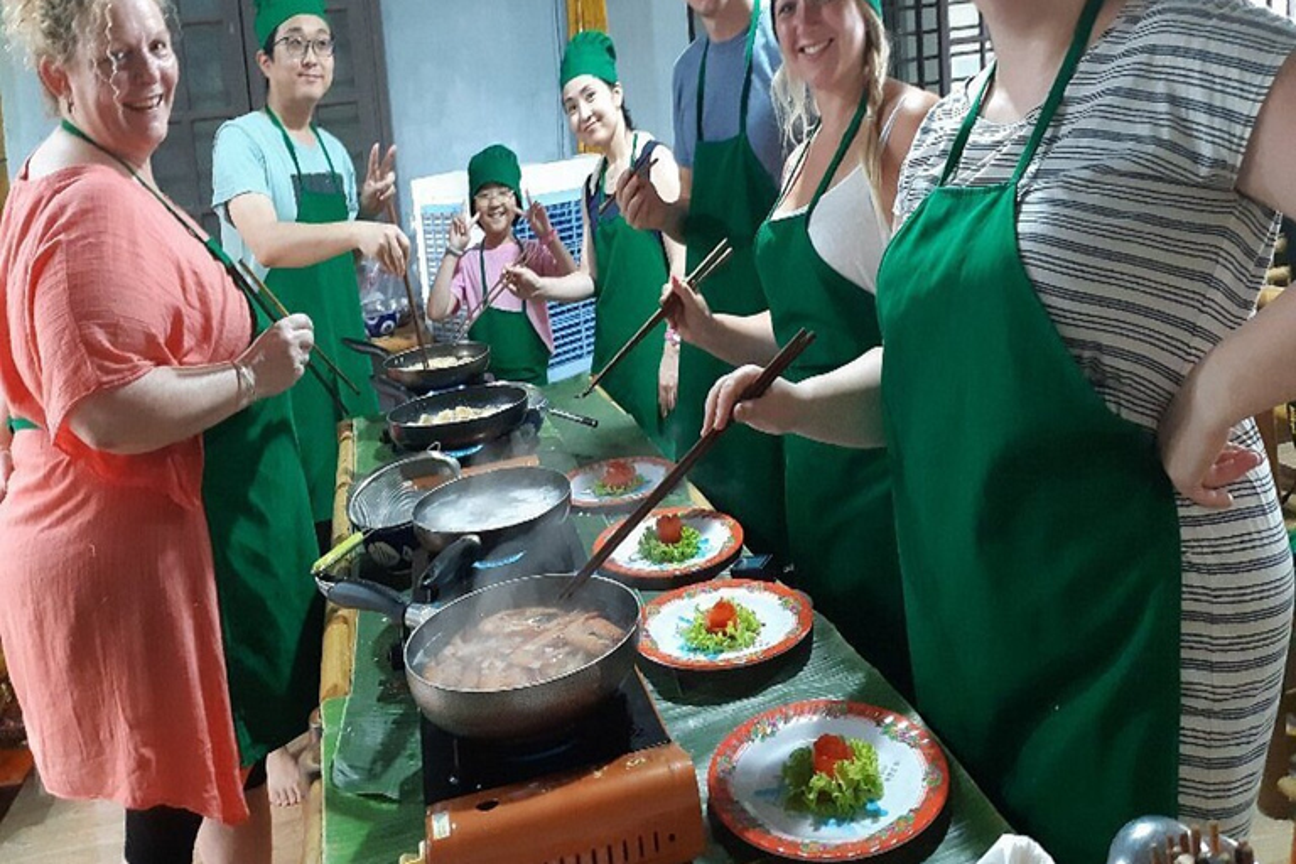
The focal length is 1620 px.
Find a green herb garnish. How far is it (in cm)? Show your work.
Location: (834, 783)
Endpoints: (783, 792), (881, 775)
Size in the image = √((881 − 783)² + (792 − 775)²) = 99 px
True size ≈ 10.0 cm
Depth = focal length × true size ÷ size in the image = 1620 × 10.0 ÷ 99 = 163.6 cm
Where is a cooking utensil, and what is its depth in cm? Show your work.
Location: (508, 701)
Endpoints: (326, 596), (633, 667)
Size in the image = √((633 − 326)² + (667 − 596)²) = 315 px
True size ≈ 31.2 cm
Depth = focal length × true size ÷ size in the image = 1620 × 31.2 ÷ 315 = 160.5 cm
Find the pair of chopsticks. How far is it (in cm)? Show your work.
Location: (687, 463)
Endpoints: (559, 598), (809, 331)
Size in the image = √((809 − 559)² + (598 − 331)²) = 366 px
True size ≈ 41.3 cm
Depth = focal length × true size ÷ size in the image = 1620 × 41.3 ÷ 366 = 182.8 cm
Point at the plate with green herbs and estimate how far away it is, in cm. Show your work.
Location: (827, 780)
Endpoints: (707, 783), (949, 778)
Size in the image = √((949 − 707)² + (783 − 778)²) = 242 px
True size ≈ 24.7 cm
Depth = focal length × true size ÷ size in the image = 1620 × 24.7 ÷ 242 = 165.3 cm
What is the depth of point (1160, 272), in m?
1.581
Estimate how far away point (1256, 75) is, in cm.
148.2
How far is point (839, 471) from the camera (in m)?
2.337
